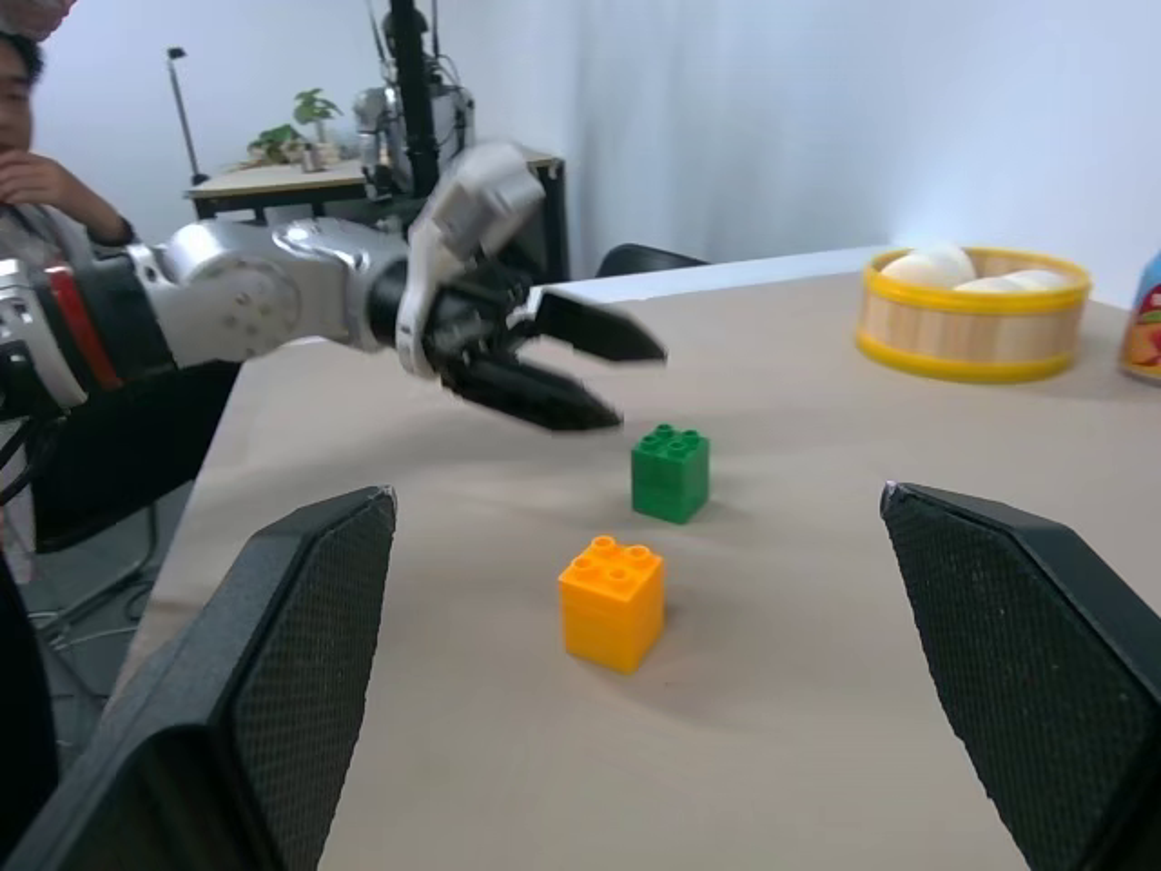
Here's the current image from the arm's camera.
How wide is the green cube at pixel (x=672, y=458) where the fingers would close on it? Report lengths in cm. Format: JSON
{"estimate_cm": 3.9}

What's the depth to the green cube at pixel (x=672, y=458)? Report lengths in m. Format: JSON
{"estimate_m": 0.352}

